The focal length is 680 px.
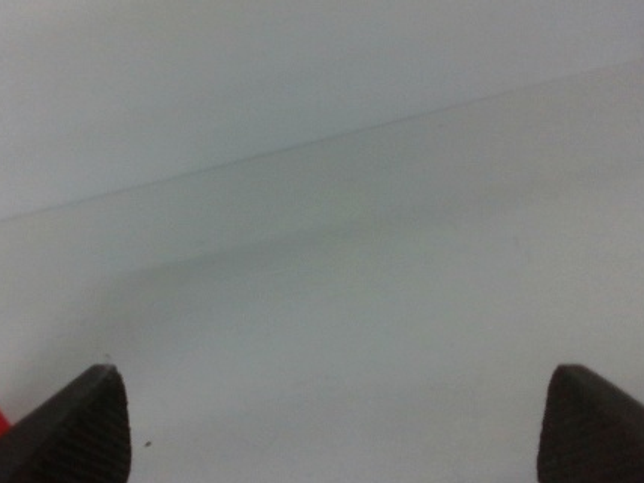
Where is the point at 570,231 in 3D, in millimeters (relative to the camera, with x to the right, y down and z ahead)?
(151, -6, 425)

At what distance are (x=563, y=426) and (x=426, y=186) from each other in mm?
413

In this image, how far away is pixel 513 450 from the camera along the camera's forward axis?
30.3 centimetres

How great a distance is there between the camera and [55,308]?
51.3 cm

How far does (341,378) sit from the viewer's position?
36.7 centimetres

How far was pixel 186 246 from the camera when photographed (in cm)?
53.9

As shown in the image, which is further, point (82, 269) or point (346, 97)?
point (346, 97)

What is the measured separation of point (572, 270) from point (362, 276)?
12.4cm

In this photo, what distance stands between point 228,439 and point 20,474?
0.284 metres

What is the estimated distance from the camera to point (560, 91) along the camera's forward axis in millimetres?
597

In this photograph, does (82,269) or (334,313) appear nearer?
(334,313)

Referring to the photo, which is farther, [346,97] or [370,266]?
[346,97]

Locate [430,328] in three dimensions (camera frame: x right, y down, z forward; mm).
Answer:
(60, 48, 383)

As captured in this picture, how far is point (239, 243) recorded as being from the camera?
52.0 centimetres

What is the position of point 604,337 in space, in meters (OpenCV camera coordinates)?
(0.139, 0.047, 0.345)

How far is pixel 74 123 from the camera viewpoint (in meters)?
0.615

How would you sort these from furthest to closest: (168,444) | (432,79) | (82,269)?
(432,79) > (82,269) > (168,444)

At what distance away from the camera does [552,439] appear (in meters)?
0.117

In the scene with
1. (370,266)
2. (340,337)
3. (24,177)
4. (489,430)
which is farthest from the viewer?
(24,177)

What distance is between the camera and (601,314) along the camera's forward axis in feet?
1.178

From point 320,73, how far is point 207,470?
14.69 inches

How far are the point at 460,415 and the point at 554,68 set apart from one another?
38.7 cm

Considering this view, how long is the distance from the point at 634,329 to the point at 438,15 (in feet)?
1.091
